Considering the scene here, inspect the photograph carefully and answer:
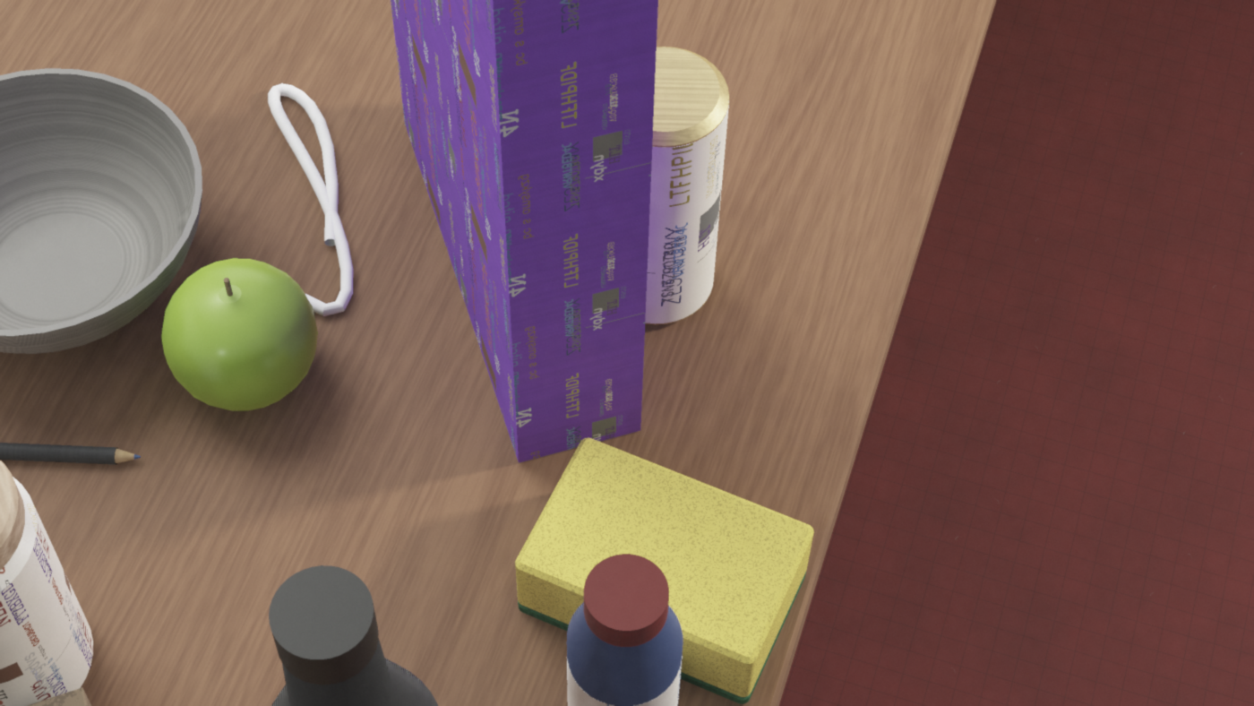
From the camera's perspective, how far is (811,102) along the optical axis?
997 mm

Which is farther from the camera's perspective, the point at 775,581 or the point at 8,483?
the point at 775,581

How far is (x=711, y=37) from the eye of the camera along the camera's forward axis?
3.346 feet

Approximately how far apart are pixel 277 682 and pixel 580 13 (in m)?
0.318

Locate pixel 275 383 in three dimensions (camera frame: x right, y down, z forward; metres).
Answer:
(-0.149, 0.013, 0.862)

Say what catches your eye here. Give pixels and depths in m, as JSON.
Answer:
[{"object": "sponge", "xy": [696, 546], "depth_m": 0.814}]

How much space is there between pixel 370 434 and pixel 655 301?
138 mm

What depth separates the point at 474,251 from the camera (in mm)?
846

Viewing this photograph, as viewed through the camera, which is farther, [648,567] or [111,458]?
[111,458]

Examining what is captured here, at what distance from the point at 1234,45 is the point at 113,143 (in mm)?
1317

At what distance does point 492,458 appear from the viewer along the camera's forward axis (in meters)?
0.882

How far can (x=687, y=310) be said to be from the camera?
91.5 cm

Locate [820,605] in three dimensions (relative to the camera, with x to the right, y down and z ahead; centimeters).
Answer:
(15.3, 20.0, 161.6)

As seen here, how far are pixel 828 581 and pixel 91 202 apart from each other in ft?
2.730

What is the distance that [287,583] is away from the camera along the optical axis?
1.935 feet

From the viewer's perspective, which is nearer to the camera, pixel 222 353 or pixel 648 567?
pixel 648 567

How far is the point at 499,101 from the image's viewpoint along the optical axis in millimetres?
683

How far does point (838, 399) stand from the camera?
90.2 cm
